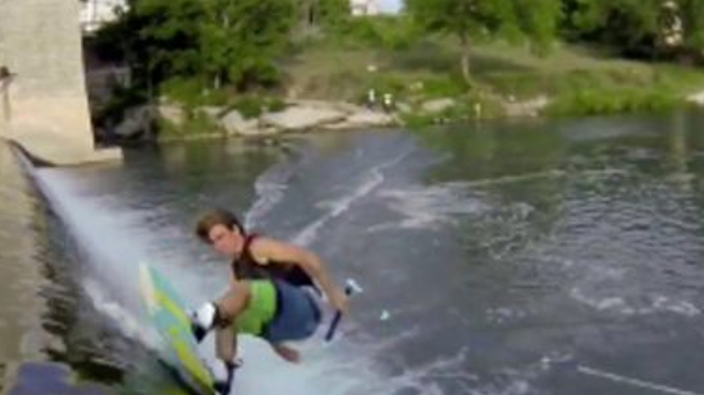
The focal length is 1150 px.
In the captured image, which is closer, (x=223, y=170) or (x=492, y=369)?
(x=492, y=369)

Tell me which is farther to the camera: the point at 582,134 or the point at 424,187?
the point at 582,134

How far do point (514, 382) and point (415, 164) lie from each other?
20248mm

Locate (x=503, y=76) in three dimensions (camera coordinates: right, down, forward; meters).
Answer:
(7.35, -5.89, 55.76)

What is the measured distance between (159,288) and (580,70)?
50.9 meters

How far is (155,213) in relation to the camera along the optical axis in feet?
74.1

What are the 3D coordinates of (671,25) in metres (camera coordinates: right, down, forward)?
(18.13, -9.79, 65.55)

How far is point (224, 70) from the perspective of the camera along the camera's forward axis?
49.6 meters

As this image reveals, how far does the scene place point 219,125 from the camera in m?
47.4

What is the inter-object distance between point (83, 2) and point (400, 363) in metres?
59.9

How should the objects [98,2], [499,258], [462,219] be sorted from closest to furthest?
[499,258]
[462,219]
[98,2]

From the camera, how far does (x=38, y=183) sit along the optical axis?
23.9 m

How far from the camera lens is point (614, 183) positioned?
2338 centimetres

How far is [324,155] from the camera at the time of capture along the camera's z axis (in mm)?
34946

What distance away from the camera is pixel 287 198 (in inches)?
944

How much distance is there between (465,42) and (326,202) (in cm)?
3346

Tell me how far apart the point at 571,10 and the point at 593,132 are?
36790 millimetres

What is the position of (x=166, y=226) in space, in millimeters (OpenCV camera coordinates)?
(-3334, 524, 20537)

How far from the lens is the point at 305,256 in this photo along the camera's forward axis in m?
6.98

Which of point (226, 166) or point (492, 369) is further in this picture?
point (226, 166)

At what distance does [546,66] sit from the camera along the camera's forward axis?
195 feet

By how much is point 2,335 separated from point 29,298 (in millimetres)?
1444

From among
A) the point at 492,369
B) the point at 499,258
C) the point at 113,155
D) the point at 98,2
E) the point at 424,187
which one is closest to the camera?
the point at 492,369
